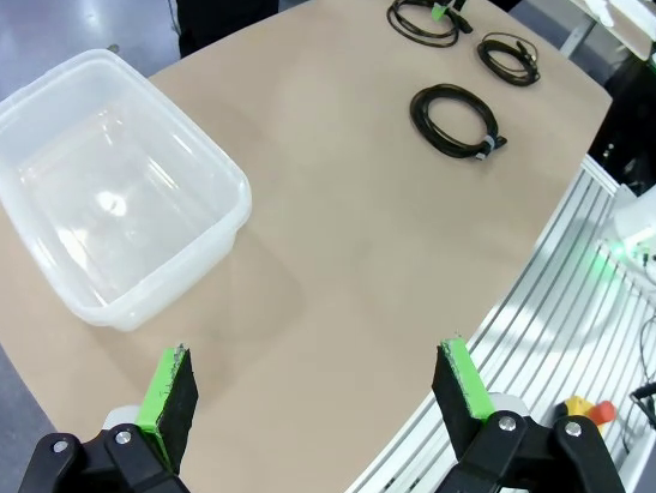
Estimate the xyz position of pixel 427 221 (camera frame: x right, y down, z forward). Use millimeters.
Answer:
(134, -34, 574)

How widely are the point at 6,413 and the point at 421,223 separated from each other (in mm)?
1387

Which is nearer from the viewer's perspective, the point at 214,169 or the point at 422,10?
the point at 214,169

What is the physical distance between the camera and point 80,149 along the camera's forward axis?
51.8cm

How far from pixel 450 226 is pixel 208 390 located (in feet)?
1.226

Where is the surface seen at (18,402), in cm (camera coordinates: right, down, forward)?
(-99.5, 50.7, 109.1)

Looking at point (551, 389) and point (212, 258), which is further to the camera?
point (551, 389)

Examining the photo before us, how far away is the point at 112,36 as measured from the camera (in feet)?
6.111

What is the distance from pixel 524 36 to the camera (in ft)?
2.875

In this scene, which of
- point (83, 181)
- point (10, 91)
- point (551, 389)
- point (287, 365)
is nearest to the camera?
point (287, 365)

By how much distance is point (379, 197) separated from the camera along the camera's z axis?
1.892 ft

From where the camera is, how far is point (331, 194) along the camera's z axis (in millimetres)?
564

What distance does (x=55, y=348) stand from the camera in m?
0.409

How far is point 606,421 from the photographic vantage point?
53.2 centimetres

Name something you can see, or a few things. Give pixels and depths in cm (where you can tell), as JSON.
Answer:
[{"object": "tan table", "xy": [341, 262], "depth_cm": 52.3}, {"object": "clear plastic bin", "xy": [174, 275]}]

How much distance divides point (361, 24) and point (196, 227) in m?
0.525

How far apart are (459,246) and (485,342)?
0.671 ft

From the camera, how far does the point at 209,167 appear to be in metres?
0.443
